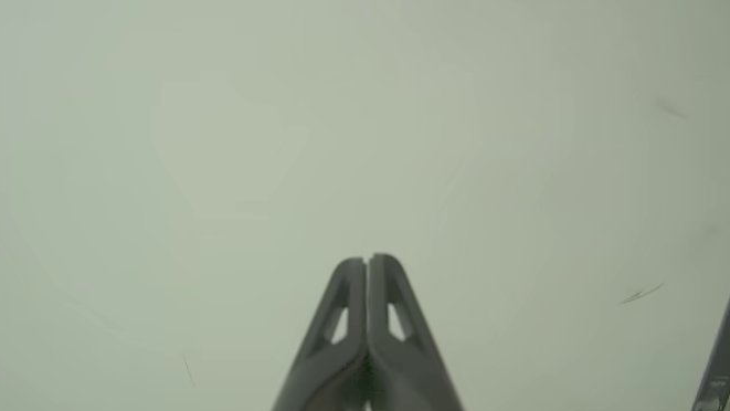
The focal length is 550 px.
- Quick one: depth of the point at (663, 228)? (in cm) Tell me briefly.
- 76.5 cm or so.
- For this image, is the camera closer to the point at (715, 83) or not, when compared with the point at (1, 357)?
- yes
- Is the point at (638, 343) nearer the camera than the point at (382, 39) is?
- no
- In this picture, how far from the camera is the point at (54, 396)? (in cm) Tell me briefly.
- 87.8 cm from the camera.
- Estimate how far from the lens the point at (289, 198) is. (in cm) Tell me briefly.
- Somewhere near 74.8 cm.
